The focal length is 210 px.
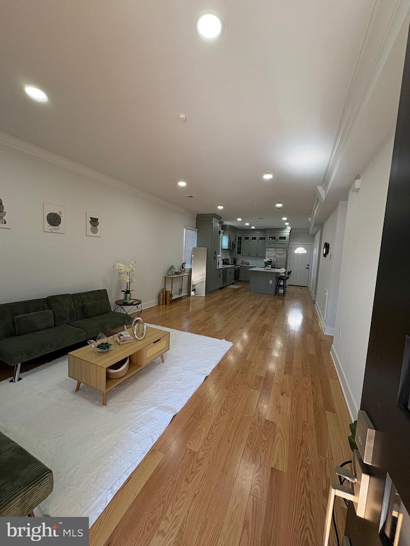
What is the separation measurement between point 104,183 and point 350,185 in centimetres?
414

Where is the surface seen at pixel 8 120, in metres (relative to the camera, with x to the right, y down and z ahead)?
(-2.17, -1.69, 2.32)

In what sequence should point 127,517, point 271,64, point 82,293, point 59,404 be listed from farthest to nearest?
point 82,293 > point 59,404 > point 271,64 > point 127,517

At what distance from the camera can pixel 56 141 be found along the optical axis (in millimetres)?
2744

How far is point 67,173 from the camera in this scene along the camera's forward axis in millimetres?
3377

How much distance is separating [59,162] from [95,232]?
1.17m

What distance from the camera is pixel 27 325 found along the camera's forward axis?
260 cm

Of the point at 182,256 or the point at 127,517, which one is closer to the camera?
the point at 127,517

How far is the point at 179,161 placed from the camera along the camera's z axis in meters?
3.12

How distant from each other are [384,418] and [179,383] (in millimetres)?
2148

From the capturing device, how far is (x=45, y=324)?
278 centimetres

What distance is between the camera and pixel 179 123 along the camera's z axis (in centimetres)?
220

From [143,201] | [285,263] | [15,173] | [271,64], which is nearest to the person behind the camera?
[271,64]

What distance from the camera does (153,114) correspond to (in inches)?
81.3

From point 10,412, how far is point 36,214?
8.21 ft

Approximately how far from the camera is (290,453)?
1.59 m

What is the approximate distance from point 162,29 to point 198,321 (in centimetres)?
413

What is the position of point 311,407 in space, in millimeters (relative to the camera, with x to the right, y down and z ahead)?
(1068, 1347, 2098)

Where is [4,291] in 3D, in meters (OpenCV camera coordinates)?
(-2.65, 0.25, 2.77)

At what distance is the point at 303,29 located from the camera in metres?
1.23

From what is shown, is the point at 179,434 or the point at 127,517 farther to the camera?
the point at 179,434

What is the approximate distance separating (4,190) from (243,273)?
9711 mm

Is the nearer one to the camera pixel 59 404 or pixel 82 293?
pixel 59 404
